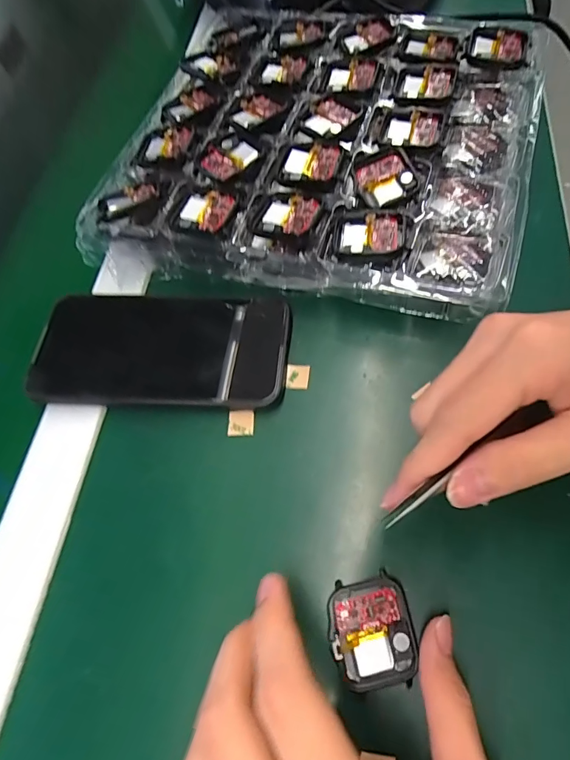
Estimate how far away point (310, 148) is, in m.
0.296
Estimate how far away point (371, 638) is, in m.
0.199
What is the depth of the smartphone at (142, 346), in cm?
27.7
